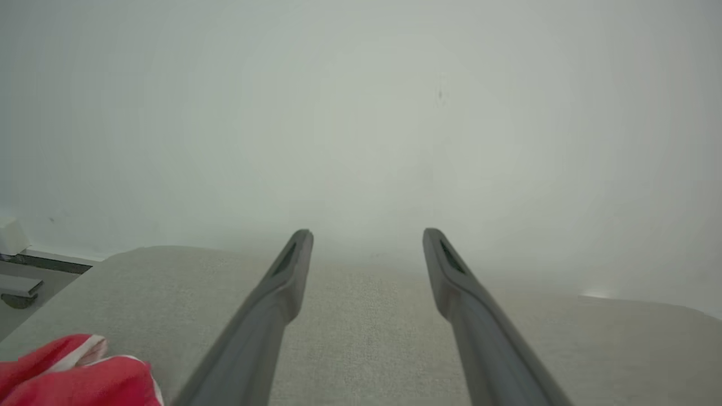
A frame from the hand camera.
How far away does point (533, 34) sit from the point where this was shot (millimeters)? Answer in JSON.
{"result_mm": 466}
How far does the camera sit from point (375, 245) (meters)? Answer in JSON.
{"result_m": 0.670}
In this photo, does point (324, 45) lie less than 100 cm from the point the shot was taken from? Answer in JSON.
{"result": true}
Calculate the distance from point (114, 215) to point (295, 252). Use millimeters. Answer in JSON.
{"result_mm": 801}
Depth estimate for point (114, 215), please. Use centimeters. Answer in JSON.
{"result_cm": 65.1}
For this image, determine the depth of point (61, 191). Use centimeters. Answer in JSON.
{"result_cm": 62.0}
